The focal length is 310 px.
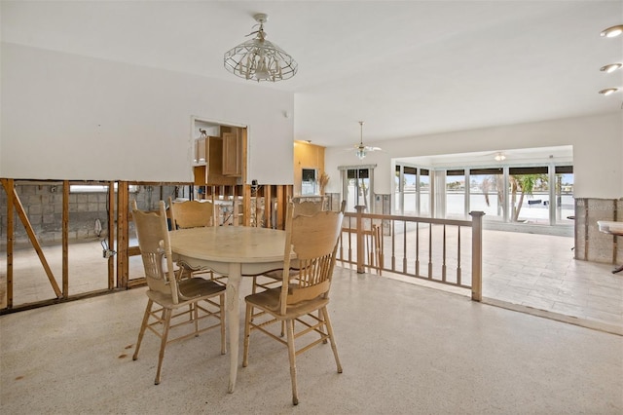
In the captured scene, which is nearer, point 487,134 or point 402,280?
point 402,280

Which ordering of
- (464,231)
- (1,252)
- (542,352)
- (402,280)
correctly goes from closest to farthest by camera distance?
(542,352) < (402,280) < (1,252) < (464,231)

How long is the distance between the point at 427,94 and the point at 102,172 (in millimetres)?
4388

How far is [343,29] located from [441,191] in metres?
9.14

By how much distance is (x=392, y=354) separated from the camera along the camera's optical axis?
2104mm

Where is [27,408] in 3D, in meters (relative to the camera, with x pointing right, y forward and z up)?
(-1.48, 1.60, -1.05)

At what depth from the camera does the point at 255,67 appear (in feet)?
7.75

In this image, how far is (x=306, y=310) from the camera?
180 centimetres

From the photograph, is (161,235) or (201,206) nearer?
(161,235)

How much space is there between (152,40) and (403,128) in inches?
213

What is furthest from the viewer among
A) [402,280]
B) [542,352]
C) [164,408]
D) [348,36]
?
[402,280]

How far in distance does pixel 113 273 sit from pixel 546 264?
21.3ft

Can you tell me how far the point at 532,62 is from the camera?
3426mm

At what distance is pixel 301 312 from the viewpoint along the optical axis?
1.78m

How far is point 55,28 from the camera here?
106 inches

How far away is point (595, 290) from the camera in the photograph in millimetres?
3887

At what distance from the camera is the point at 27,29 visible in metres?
2.68

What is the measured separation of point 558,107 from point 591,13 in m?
3.33

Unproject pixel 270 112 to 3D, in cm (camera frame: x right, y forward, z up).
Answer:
(-60, 448, 139)

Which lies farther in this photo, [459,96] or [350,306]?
[459,96]

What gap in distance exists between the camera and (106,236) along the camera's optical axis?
3.48 meters

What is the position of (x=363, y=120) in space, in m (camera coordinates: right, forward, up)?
(1.06, 6.23, 1.77)

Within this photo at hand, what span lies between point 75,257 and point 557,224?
11202mm
